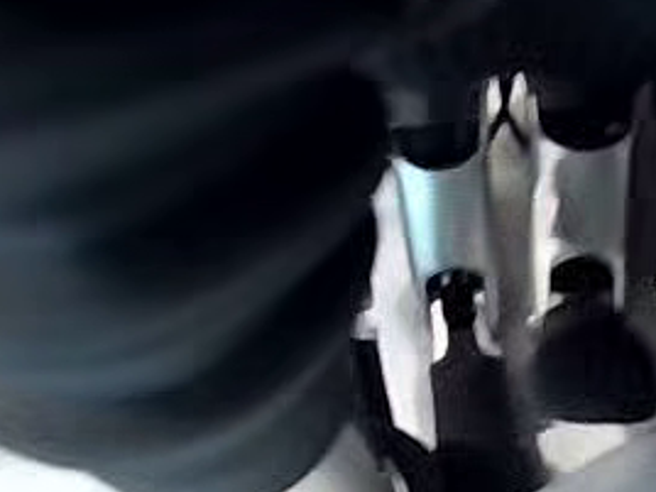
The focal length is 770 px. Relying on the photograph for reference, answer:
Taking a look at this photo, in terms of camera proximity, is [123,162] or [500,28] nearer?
[123,162]

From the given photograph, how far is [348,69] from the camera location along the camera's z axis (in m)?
0.07

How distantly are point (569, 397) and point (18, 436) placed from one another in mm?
69

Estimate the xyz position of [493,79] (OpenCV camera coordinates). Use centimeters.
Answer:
(2.0, -2.0, 9.7)

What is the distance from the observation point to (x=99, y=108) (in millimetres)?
55

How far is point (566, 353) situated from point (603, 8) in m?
0.05

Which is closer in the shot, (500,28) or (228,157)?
(228,157)

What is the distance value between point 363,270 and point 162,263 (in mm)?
22

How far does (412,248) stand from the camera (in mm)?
113

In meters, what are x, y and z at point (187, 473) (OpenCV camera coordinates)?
(-0.015, 0.024, 0.083)

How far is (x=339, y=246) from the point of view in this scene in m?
0.07

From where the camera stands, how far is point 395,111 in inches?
3.99

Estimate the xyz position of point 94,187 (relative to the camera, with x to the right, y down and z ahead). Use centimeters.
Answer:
(-1.5, -0.4, 5.8)

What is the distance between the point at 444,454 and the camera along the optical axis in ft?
0.37

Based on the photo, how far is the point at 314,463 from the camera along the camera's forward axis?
0.09 metres

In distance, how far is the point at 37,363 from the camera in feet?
0.23

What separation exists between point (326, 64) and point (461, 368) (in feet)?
0.20

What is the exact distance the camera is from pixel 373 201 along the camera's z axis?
0.07m
